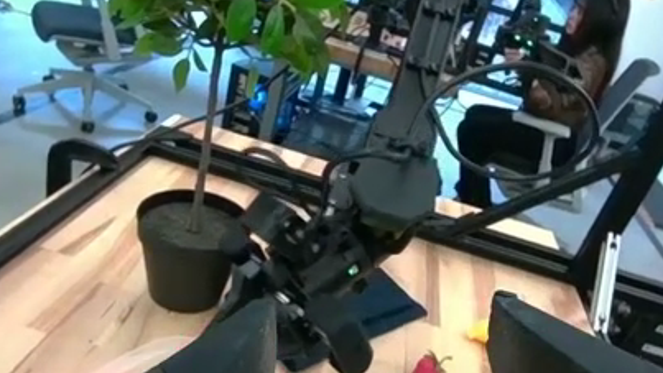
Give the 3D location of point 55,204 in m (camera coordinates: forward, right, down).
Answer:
(0.665, -0.347, 0.023)

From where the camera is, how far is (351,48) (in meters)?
2.088

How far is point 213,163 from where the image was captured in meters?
0.880

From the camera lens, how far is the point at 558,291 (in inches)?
32.84

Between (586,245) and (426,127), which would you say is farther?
(586,245)

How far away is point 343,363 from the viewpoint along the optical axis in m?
0.368

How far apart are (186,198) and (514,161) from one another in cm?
214.8

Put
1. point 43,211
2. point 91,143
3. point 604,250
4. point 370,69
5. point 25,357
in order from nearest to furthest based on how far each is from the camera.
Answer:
point 25,357, point 43,211, point 91,143, point 604,250, point 370,69

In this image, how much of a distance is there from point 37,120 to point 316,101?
1.534 m

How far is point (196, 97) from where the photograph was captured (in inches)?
134.95

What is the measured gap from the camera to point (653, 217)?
391.5cm

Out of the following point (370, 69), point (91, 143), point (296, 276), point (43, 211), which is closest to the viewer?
point (296, 276)

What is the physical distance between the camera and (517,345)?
8.9cm

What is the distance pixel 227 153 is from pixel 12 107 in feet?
8.007

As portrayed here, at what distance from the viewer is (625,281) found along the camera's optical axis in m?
0.869

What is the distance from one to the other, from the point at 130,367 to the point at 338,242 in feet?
0.673

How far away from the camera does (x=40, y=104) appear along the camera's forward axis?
291.6 cm

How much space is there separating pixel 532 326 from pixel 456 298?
2.225ft

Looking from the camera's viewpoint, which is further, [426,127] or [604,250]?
[604,250]

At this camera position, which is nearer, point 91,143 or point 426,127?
point 426,127

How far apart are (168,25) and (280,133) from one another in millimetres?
2313

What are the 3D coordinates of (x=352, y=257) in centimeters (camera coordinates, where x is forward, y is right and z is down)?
(43.2, 1.7, 5.8)

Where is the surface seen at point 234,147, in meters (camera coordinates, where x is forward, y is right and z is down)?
(0.982, -0.178, -0.071)
